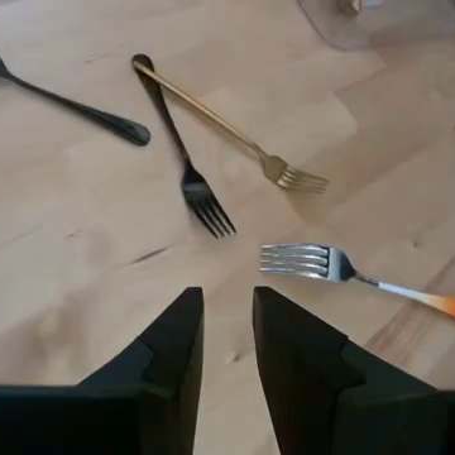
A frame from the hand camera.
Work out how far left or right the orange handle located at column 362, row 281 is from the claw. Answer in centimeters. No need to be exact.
12 cm to the right
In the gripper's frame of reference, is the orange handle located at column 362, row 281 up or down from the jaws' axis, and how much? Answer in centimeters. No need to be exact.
9 cm down
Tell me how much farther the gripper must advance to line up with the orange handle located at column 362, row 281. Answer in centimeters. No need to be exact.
Around 18 cm
